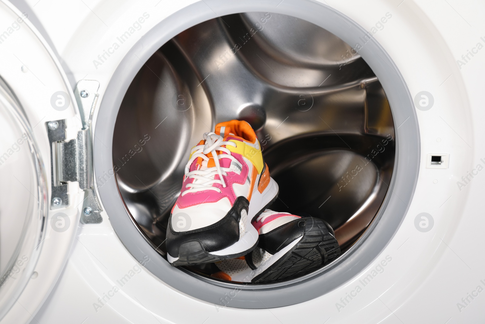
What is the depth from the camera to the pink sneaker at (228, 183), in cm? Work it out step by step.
Edge pixels: (243, 120), (197, 264)
Actual size parallel to the image plane ≈ 29.3 cm
Size in pixels = √((243 - 197)² + (264 - 120)²) = 151 px
Focal length ≈ 320 px
Distance = focal length · actual size / size in pixels = 320 · 29.3 / 151 = 62.1 cm
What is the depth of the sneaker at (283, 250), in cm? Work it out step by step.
Edge pixels: (212, 275), (340, 250)
Actual size parallel to the image plane ≈ 26.0 cm
Size in pixels = √((340 - 212)² + (275 - 250)²) = 130 px
Distance = focal length · actual size / size in pixels = 320 · 26.0 / 130 = 64.0 cm
